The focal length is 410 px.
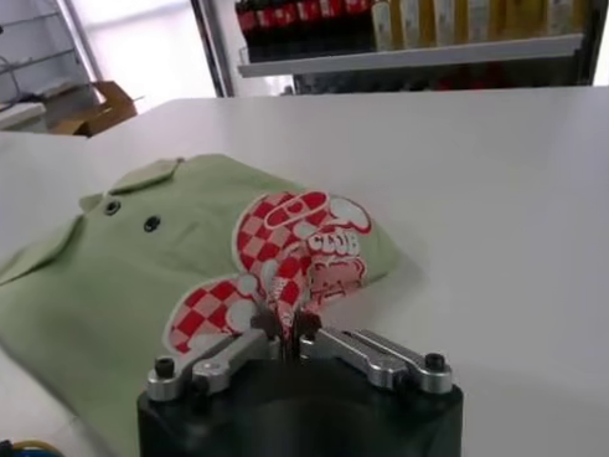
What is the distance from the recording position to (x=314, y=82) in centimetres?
135.1

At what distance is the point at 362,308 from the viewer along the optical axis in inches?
8.99

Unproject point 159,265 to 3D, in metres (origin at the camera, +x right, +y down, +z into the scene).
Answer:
(-0.100, 0.025, 0.272)

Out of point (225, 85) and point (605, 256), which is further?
point (225, 85)

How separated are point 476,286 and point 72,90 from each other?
3079 mm

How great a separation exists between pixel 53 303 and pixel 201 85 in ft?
7.242

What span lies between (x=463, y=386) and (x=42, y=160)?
65.8 cm

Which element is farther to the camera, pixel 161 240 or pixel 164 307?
pixel 161 240

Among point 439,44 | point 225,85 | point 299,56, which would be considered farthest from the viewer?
point 225,85

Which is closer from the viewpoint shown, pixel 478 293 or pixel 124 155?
pixel 478 293

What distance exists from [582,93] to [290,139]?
0.942 feet

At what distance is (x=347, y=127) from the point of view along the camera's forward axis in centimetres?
45.7

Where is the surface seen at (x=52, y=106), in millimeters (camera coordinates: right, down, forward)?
(-1668, -809, 2561)

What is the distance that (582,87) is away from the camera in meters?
0.416

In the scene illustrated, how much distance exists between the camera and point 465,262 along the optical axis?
24.5cm

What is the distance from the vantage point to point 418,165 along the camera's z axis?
353 millimetres

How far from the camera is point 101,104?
266.3 centimetres

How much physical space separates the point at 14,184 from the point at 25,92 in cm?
255.4

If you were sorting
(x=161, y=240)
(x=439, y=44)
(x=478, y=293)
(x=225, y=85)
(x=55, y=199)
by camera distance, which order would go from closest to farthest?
(x=478, y=293) < (x=161, y=240) < (x=55, y=199) < (x=439, y=44) < (x=225, y=85)

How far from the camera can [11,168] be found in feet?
1.977

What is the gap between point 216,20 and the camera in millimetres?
1969

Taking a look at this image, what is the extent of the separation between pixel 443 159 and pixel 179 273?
0.780 feet

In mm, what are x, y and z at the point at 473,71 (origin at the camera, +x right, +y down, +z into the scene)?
(425, -397, 1058)
